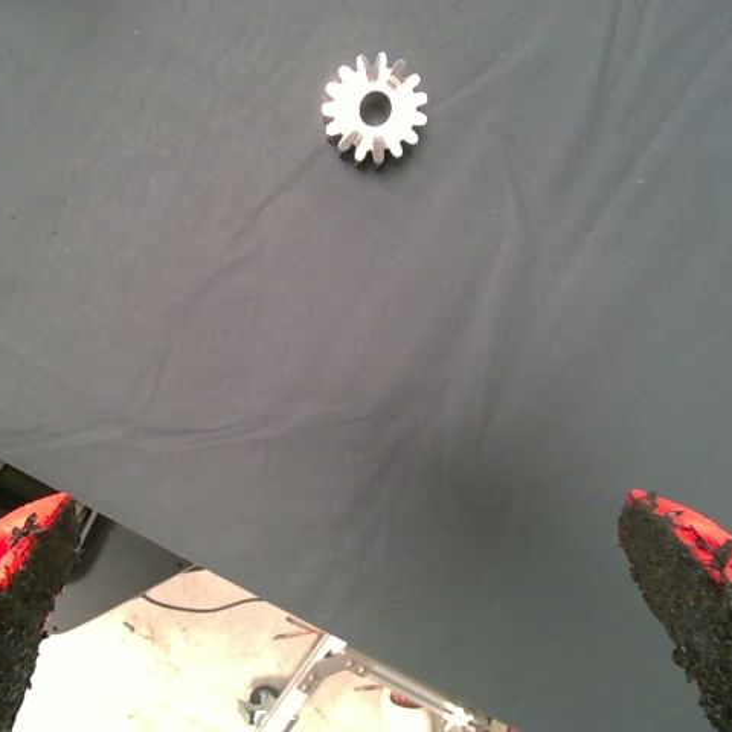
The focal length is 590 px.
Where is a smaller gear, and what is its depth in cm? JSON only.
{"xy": [372, 105], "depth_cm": 29.5}
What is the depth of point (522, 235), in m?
0.325
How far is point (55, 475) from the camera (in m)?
0.366
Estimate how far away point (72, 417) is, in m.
0.356
